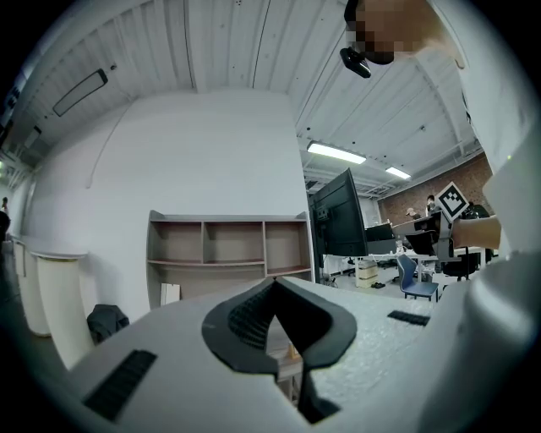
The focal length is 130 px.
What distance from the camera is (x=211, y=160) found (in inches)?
31.68

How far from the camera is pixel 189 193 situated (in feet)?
2.37

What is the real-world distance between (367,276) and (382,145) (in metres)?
2.92

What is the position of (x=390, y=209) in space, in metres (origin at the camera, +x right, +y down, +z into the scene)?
(4.607, -0.207, 3.915)

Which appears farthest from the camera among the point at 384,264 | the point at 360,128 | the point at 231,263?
the point at 384,264

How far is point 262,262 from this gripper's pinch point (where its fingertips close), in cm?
53.3

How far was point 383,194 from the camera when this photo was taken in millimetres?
4135

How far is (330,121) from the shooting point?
1.71 metres

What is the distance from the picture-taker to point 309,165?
9.205 feet

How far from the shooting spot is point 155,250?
0.54 metres

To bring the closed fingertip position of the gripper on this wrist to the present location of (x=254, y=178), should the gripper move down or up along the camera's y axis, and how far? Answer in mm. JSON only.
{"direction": "up", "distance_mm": 297}

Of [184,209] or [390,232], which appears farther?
[390,232]

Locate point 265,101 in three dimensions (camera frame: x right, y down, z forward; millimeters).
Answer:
(-63, -1205, 1099)

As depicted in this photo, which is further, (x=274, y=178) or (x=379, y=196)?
(x=379, y=196)

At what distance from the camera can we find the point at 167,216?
65.4 centimetres

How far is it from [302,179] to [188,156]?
85.1cm

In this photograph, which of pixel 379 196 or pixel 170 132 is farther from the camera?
pixel 379 196

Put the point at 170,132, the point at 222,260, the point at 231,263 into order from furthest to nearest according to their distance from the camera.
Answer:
the point at 170,132 → the point at 222,260 → the point at 231,263

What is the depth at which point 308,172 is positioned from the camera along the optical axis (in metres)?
2.84

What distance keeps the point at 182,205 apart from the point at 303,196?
817 mm

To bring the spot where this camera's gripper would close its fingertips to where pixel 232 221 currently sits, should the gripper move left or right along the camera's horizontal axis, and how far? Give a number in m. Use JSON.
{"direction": "left", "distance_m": 0.203}

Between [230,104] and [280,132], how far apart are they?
0.59 metres

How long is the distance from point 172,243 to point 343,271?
4.51m

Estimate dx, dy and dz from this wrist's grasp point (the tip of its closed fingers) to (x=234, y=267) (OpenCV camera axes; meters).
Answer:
(-0.220, 0.250, 0.571)

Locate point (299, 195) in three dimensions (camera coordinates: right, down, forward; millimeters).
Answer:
(199, -135, 893)

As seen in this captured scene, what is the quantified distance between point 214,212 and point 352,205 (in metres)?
1.00

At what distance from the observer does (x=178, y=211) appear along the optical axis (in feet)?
2.24
